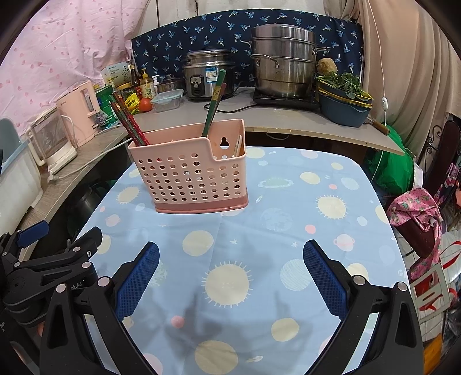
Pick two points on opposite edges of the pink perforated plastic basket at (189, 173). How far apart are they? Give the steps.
Physical span ≈ 16.0 cm
Edges: (184, 125), (195, 213)
Span in pixels = √((195 − 184)² + (213 − 125)²) = 89 px
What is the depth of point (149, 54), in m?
0.83
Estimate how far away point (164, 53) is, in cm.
83.1
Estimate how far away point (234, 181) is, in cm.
29.4
